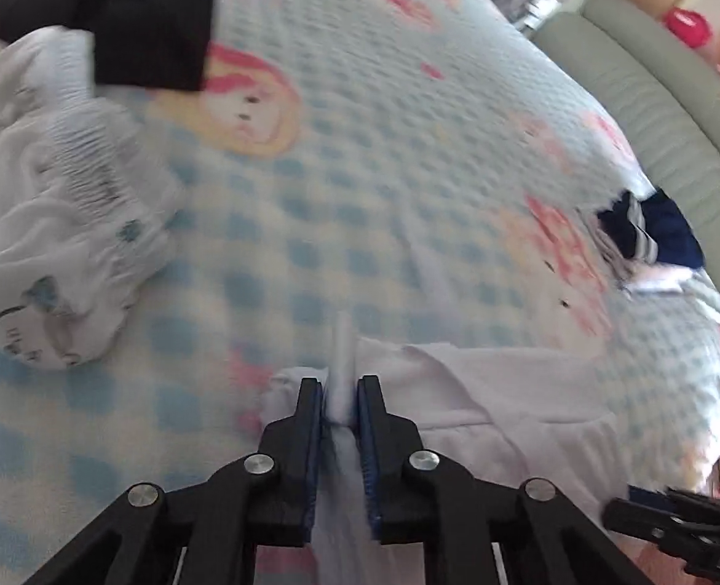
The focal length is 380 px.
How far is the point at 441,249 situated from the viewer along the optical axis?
8.94 inches

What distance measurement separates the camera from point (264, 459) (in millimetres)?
76

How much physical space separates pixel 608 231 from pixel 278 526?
0.534 meters

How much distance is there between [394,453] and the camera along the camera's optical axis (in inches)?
3.32

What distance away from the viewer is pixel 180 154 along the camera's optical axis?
0.163 metres

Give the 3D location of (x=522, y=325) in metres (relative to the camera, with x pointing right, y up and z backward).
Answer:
(0.108, -0.021, -0.234)

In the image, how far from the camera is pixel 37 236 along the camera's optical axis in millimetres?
67

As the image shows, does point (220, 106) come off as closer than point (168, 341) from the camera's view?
No

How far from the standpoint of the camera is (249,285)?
0.484 feet

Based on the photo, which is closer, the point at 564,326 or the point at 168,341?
the point at 168,341

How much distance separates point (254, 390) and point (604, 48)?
146.3 cm

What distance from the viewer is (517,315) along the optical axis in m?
0.236

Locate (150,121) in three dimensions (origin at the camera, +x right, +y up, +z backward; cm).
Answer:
(-10.9, 9.1, -16.3)

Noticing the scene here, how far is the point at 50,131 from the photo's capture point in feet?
0.270

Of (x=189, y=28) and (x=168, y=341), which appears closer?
(x=168, y=341)

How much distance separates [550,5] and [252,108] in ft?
5.030

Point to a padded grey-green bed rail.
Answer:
(711,143)

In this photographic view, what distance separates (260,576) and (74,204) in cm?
13.3

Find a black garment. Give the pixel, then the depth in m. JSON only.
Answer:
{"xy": [152, 20], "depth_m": 0.160}
